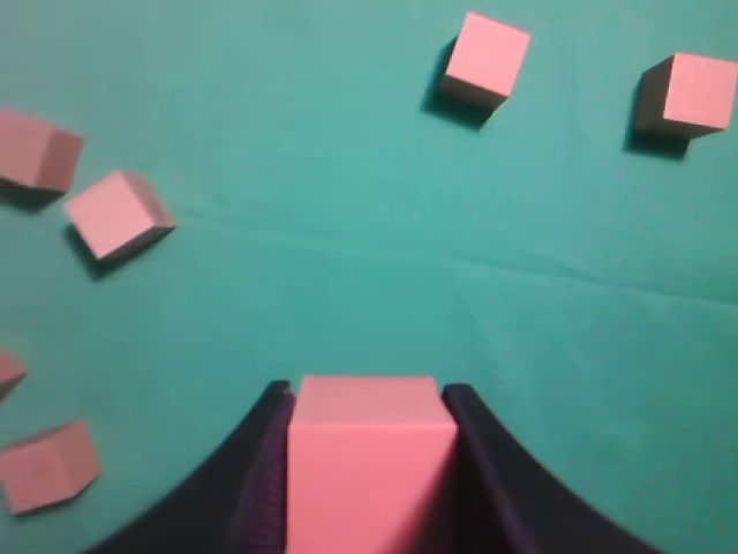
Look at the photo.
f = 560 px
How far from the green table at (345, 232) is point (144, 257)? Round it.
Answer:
They're about 10 cm apart.
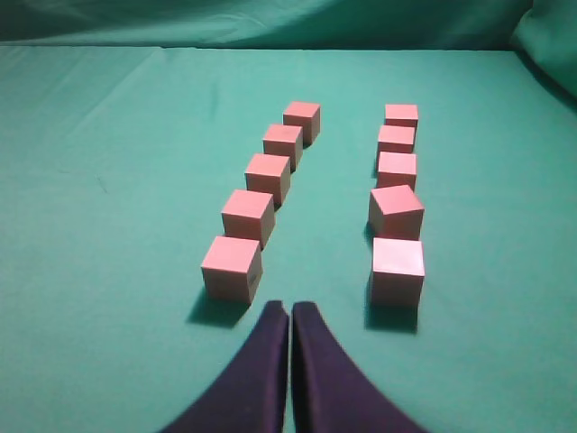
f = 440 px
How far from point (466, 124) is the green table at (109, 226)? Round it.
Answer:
They're about 36 cm apart.
